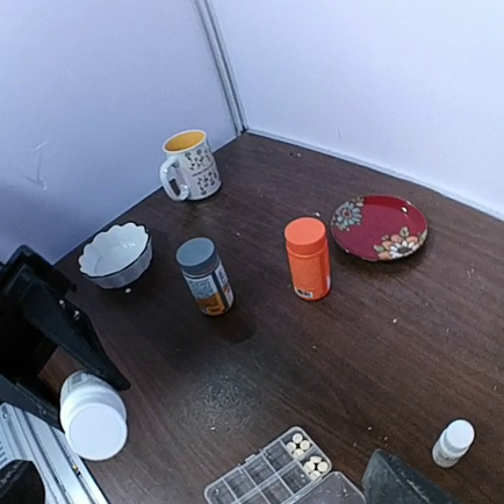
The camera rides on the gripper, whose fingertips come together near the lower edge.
[request] Along the gripper's pointing direction, would the small white bottle located at (453, 444) lie beyond a 6 centimeters advance?
[reply] Yes
[request] Could you tell me how far to the left or right the small white bottle located at (453, 444) is from the fingers?
[reply] Right: 23.6 centimeters
[request] Euclidean distance, fingertips → the orange bottle located at (309, 261)?
[reply] 41.6 centimeters
